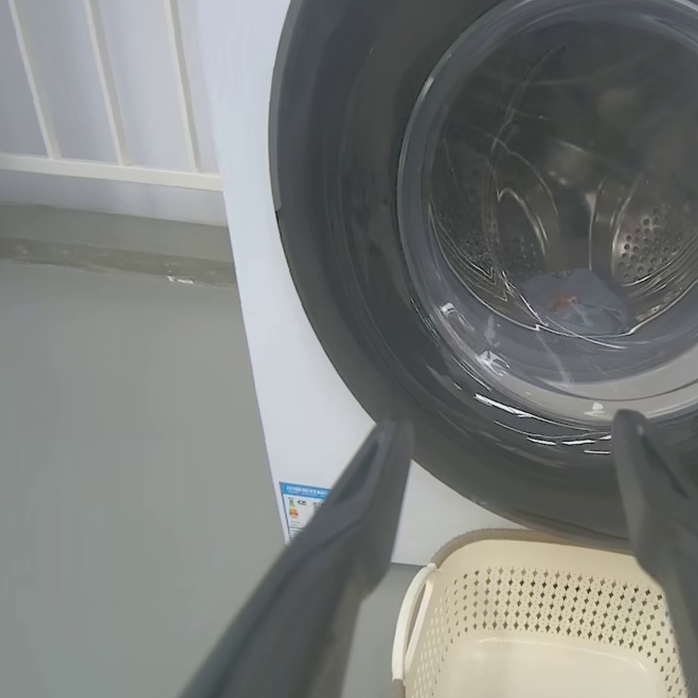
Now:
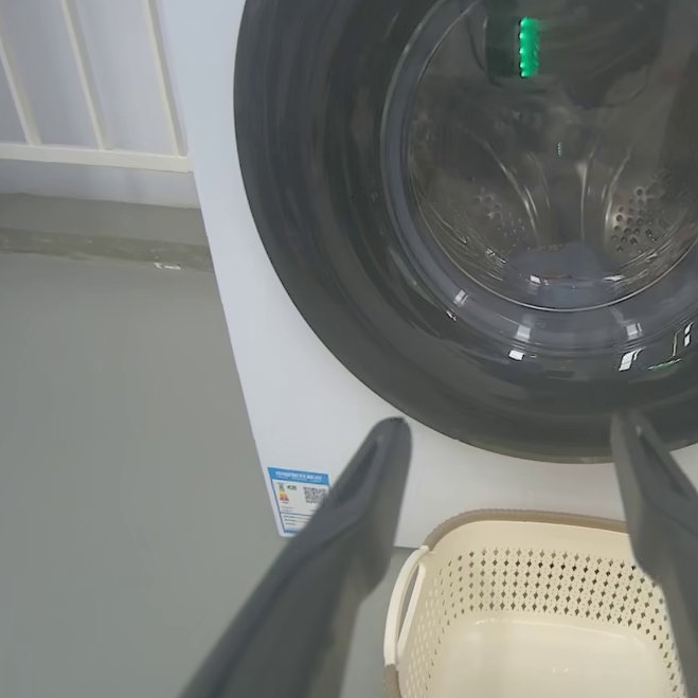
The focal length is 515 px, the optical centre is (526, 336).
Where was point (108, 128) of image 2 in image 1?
[128, 145]
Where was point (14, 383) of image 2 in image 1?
[25, 392]
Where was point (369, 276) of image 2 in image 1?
[386, 296]
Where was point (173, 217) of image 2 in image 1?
[186, 232]
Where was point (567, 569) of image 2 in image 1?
[570, 590]
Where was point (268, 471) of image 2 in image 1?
[279, 486]
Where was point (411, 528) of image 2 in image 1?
[416, 544]
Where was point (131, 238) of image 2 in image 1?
[146, 252]
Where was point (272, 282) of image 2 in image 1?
[292, 299]
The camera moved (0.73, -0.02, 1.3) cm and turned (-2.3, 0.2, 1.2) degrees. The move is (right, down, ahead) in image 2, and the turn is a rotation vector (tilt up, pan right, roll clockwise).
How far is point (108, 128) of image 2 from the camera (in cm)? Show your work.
In image 1: (128, 145)
Lens distortion: too large to triangulate
Estimated depth ≈ 94.8 cm
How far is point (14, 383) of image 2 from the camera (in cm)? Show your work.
In image 1: (25, 392)
Lens distortion: too large to triangulate
Estimated depth ≈ 78.4 cm
